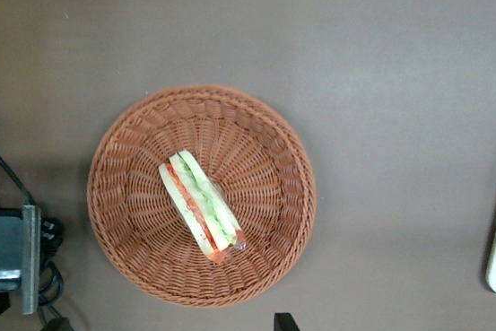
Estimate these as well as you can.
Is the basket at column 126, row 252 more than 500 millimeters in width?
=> no
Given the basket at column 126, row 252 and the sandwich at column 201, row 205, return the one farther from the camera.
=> the basket
